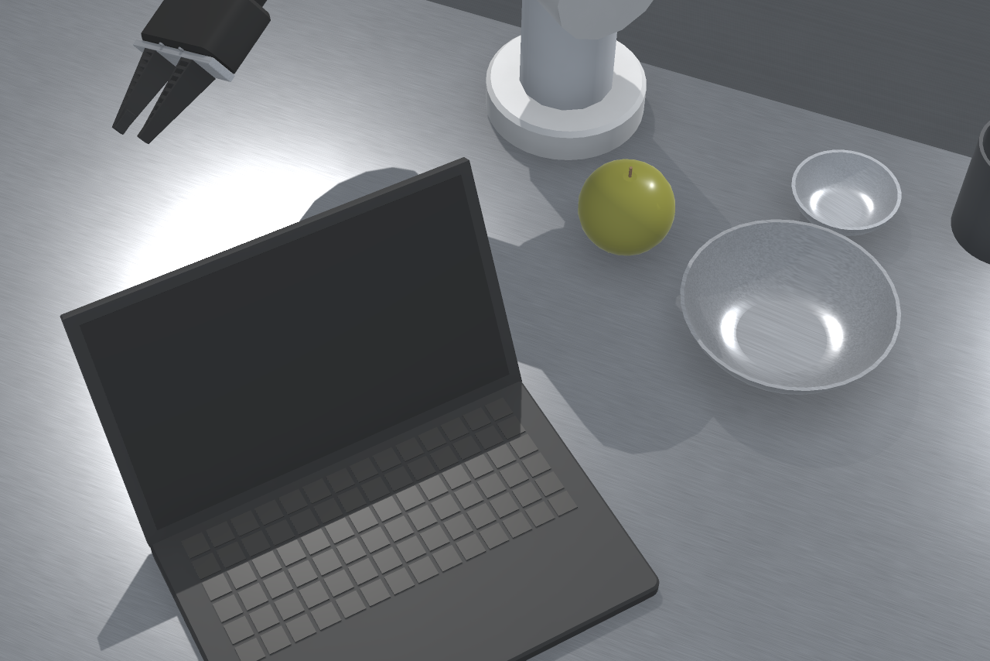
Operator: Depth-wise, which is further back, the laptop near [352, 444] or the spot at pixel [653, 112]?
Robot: spot at pixel [653, 112]
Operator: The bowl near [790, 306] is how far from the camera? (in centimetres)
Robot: 130.6
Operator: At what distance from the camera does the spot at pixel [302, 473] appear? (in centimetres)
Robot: 119.0
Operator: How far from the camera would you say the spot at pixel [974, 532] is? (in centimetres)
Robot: 118.4
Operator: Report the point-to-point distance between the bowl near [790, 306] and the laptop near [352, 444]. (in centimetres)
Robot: 37.4
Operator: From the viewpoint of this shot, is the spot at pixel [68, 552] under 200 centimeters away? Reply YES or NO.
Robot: YES.
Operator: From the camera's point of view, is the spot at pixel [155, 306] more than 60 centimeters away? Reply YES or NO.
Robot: YES.
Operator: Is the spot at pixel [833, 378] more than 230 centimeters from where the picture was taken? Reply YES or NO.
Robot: NO.
